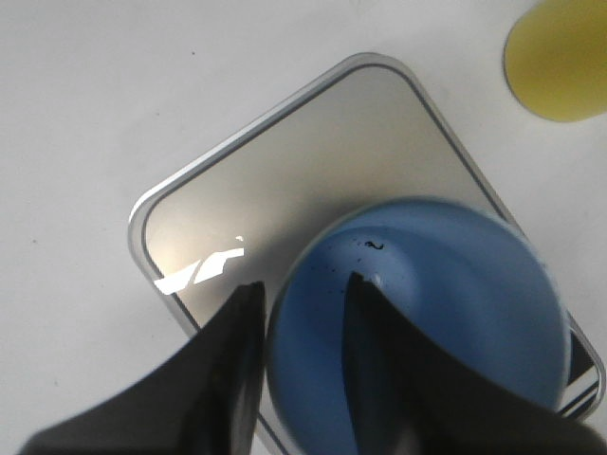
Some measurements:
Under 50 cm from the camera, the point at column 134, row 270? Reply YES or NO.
YES
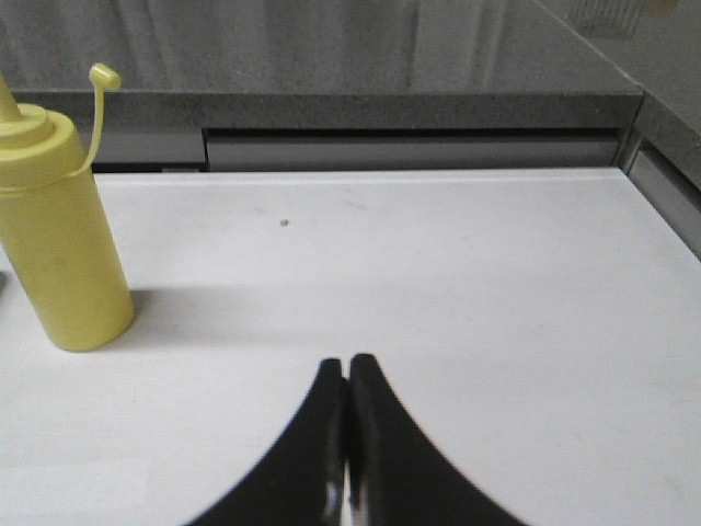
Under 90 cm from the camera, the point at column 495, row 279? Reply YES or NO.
YES
